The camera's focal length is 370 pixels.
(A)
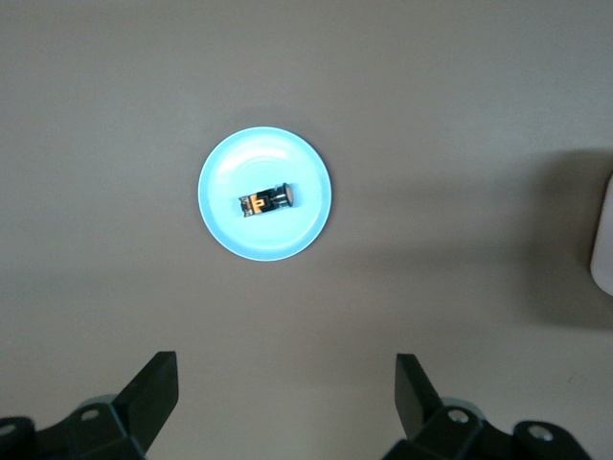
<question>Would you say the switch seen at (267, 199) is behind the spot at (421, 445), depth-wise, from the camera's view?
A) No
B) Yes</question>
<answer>B</answer>
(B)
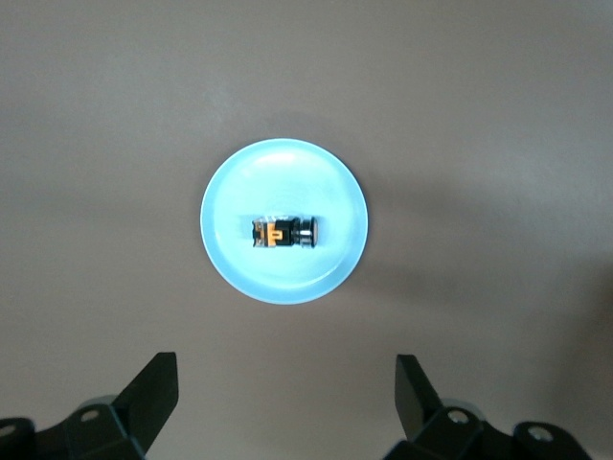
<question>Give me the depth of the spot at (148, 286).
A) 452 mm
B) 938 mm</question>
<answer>A</answer>
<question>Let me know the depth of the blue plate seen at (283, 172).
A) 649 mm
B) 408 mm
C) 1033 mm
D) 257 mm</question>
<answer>B</answer>
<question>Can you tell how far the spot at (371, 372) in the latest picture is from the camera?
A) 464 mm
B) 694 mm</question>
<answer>A</answer>
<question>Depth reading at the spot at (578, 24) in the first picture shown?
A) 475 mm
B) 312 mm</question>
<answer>A</answer>
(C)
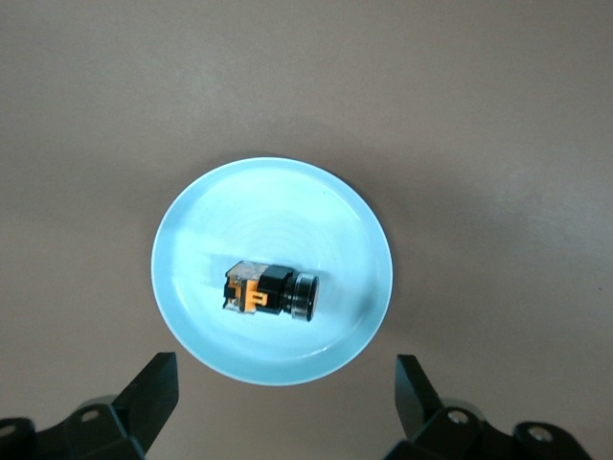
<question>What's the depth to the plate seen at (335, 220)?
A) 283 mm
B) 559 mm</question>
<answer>A</answer>
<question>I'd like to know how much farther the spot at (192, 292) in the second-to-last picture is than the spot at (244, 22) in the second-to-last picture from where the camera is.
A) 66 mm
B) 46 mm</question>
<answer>A</answer>
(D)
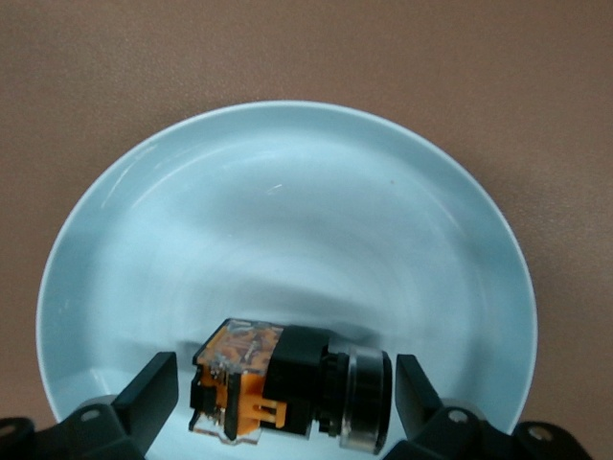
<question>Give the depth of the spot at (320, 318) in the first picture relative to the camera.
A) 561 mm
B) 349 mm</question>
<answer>A</answer>
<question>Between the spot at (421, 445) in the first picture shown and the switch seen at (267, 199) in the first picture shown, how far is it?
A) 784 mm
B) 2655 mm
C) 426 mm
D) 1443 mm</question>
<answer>C</answer>
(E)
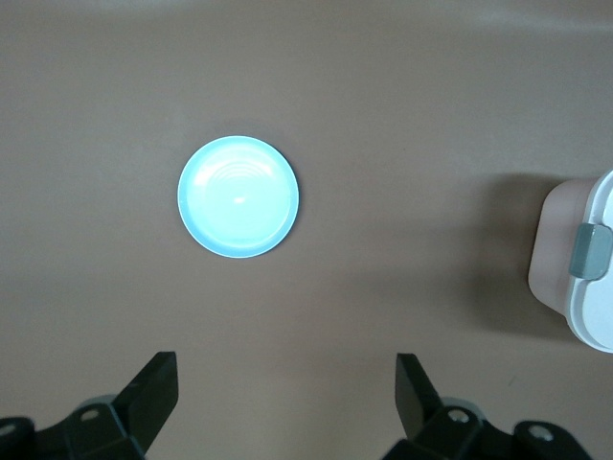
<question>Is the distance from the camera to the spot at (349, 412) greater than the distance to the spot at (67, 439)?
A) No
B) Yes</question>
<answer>B</answer>
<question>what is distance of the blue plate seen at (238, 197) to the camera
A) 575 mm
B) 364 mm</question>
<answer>A</answer>
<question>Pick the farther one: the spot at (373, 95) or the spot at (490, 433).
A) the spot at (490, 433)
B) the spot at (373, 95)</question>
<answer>B</answer>
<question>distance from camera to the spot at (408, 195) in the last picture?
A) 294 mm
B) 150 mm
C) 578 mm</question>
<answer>C</answer>
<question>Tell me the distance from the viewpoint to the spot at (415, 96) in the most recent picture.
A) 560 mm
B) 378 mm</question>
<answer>A</answer>
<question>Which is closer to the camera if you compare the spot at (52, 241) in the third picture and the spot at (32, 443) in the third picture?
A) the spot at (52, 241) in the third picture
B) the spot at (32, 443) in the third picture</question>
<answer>B</answer>
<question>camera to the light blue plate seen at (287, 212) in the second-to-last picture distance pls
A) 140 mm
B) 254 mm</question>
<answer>A</answer>
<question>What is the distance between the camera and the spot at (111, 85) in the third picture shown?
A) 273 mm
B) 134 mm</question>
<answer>A</answer>
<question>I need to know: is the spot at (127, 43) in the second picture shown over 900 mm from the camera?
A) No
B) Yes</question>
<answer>A</answer>
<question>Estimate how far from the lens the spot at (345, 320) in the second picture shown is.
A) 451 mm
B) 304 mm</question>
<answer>A</answer>
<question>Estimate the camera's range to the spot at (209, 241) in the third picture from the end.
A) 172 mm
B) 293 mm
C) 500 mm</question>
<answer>B</answer>
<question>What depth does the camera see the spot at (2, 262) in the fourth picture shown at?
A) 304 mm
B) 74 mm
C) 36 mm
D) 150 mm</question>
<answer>D</answer>
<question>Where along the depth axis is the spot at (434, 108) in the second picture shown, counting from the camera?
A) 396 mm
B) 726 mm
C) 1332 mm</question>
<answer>A</answer>
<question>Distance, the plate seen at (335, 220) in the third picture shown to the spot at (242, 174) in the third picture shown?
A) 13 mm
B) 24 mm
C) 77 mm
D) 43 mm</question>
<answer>C</answer>
